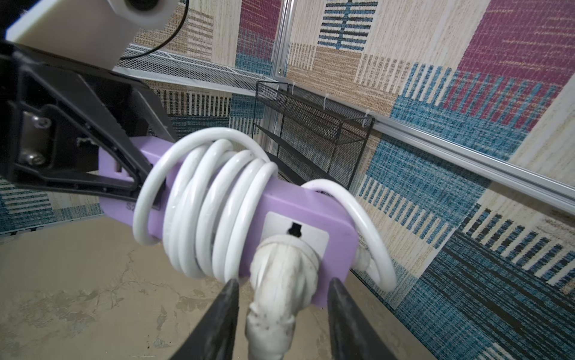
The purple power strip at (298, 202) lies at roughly 10.8 cm from the camera.
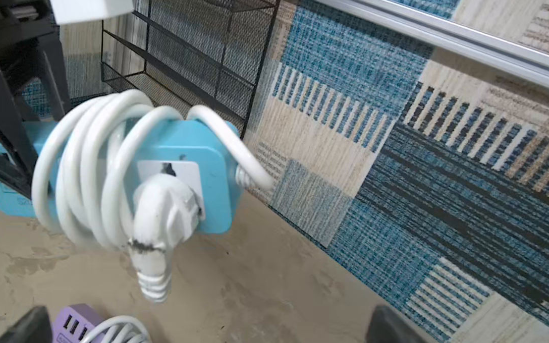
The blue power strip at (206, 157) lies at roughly 16.2 cm from the camera.
